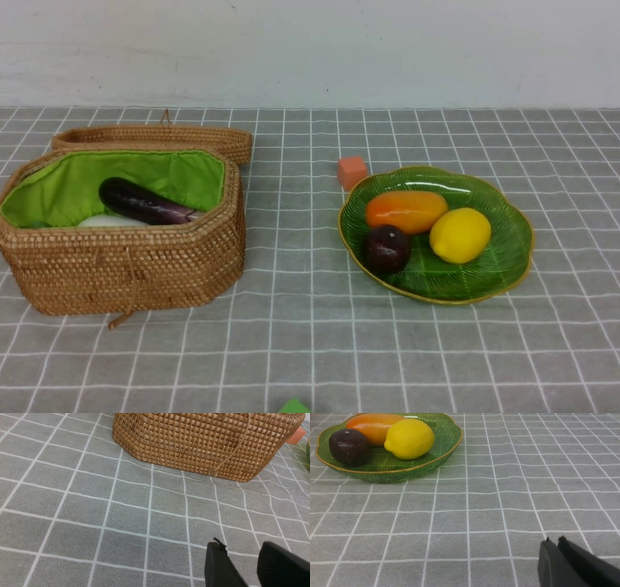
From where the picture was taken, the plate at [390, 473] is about 31.0 cm away.
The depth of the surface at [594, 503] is 32.6 cm.
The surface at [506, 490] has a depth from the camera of 34.2 cm.
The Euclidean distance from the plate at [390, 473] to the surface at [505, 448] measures 23.7 cm.
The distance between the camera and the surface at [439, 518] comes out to 29.5 cm.
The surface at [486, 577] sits 23.5 cm from the camera.
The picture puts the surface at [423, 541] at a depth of 26.8 cm.
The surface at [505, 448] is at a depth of 44.1 cm.
